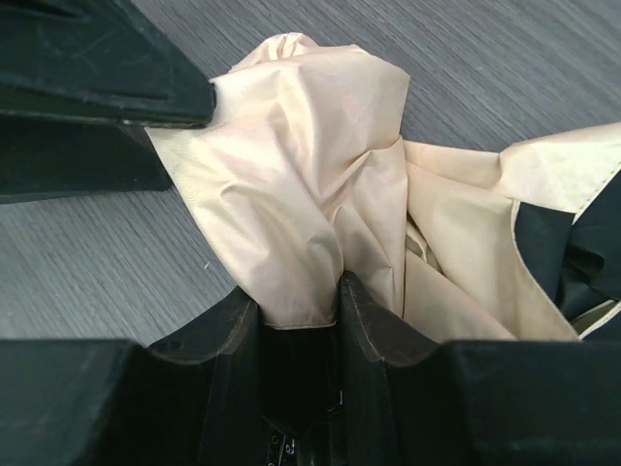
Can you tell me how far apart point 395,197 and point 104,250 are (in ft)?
0.48

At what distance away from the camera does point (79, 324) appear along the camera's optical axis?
183 mm

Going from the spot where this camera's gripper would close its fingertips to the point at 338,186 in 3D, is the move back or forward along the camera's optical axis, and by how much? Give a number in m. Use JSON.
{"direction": "back", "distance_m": 0.025}

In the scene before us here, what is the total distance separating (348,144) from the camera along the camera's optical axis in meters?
0.13

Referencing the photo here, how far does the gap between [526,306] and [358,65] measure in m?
0.11

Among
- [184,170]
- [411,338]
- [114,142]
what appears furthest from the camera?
[114,142]

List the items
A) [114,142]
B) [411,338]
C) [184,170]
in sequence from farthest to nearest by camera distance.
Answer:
[114,142], [184,170], [411,338]

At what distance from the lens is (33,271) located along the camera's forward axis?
0.627 ft

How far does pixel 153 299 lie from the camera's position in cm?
18.2

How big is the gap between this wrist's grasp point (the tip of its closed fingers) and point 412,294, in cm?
4.4

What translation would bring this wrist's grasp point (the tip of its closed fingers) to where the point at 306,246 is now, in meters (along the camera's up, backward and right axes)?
(0.014, 0.037, 0.001)

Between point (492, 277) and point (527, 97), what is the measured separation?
0.10 metres

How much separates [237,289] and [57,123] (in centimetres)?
12.4

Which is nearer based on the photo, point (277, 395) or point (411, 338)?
point (411, 338)

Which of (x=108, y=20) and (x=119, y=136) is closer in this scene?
(x=108, y=20)

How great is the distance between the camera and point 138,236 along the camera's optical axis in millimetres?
190

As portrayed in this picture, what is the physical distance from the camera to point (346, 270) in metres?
0.13

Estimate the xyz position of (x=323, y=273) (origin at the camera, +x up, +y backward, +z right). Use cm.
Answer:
(-1.3, -11.9, 0.4)

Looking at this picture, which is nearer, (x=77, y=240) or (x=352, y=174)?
(x=352, y=174)

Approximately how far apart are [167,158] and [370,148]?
0.226ft

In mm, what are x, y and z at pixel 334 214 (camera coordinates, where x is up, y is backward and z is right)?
(6, -124, 7)

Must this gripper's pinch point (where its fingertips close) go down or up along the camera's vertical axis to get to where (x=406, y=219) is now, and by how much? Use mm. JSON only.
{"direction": "up", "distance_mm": 23}

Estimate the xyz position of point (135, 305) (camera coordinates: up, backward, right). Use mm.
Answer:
(-35, -182, -85)

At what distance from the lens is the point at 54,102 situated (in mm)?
83

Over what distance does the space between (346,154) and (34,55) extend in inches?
3.40

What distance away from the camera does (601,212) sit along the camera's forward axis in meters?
0.15

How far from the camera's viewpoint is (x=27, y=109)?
0.269 ft
